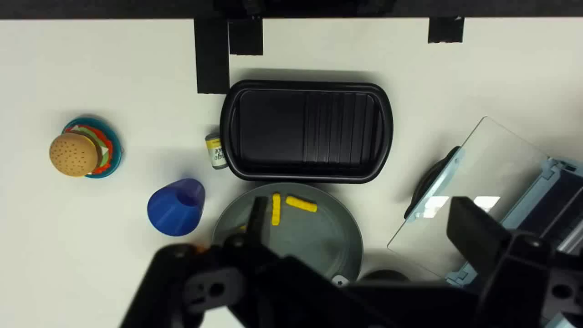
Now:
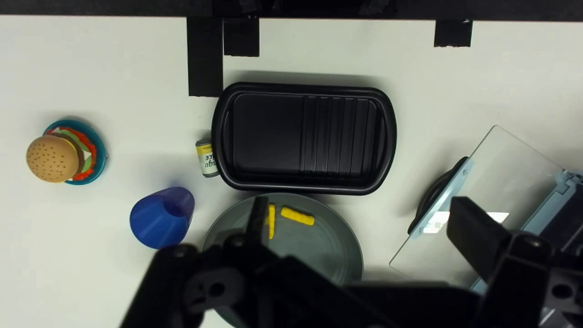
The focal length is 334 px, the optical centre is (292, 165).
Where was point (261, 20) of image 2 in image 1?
[264, 20]
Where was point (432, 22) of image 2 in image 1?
[426, 19]
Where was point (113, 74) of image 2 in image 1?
[126, 74]
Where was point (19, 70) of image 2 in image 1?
[38, 72]
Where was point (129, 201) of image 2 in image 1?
[144, 192]
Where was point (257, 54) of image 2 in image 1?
[260, 53]
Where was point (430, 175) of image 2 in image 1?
[425, 163]
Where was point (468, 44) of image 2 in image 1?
[460, 40]
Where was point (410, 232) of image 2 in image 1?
[406, 217]
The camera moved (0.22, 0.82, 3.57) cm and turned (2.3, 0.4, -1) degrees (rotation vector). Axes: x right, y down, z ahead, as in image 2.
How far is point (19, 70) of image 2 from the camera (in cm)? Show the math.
In image 1: (38, 72)
Lens distortion: small
With the camera's turn undone = (38, 72) rotated by (-2.3, -0.4, 1) degrees = (39, 81)
Parallax in x = 39 - 19 = 20 px
Pixels from centre = 39 - 292 = -253 px
Depth = (focal length * move right - pixels from centre * move ahead) / parallax = (334 * 0.22 - (-253) * 3.57) / 20 = (73.48 - (-903.21)) / 20 = 976.69 / 20 = 48.8 cm
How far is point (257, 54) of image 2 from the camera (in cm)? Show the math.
In image 1: (260, 53)
Lens distortion: small
With the camera's turn undone = (260, 53) rotated by (-2.3, -0.4, 1) degrees = (260, 67)
Parallax in y = 67 - 54 = 13 px
Pixels from centre = 67 - 165 = -98 px
Depth = (focal length * move down - pixels from centre * move ahead) / parallax = (334 * 0.82 - (-98) * 3.57) / 13 = (273.88 - (-349.86)) / 13 = 623.74 / 13 = 48.0 cm
